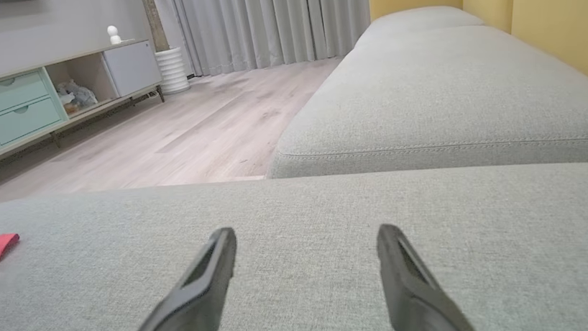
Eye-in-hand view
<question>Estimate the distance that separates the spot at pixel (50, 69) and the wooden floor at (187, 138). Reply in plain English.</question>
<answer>About 126 centimetres apart.</answer>
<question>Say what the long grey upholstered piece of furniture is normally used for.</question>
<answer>Sitting or lounging on</answer>
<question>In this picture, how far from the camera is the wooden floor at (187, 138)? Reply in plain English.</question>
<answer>It's about 194 centimetres away.</answer>
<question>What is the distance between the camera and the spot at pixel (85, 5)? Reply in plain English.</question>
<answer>Approximately 277 centimetres.</answer>
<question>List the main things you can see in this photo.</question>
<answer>A grey sofa with yellow back cushions, a TV cabinet, a white ribbed pot, grey curtains, a pale wooden floor, a small red item and two gripper fingers.</answer>
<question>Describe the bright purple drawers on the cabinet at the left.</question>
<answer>The drawers are pale green, not purple.</answer>
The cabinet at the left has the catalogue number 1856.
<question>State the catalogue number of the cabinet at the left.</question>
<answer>1856</answer>
